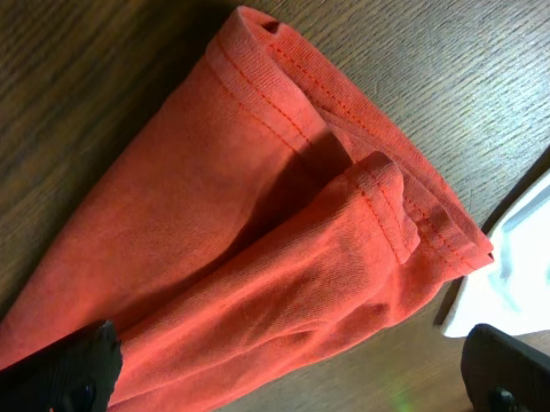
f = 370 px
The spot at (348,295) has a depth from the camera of 15 centimetres.
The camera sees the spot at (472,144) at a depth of 16 centimetres.
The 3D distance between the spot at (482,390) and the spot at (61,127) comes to 16 centimetres.
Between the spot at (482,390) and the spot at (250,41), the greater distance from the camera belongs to the spot at (250,41).
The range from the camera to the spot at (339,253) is 14 centimetres.
